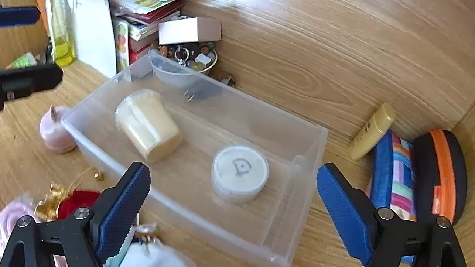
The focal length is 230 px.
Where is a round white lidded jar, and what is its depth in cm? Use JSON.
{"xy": [240, 173], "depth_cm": 24.1}
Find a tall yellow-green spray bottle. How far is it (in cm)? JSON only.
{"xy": [58, 12], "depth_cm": 29.0}
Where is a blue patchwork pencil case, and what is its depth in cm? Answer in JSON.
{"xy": [393, 178], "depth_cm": 22.7}
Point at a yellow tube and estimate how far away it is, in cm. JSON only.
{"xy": [373, 132], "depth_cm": 28.0}
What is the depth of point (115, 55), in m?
0.32
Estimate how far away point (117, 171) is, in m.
0.17
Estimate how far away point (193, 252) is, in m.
0.20
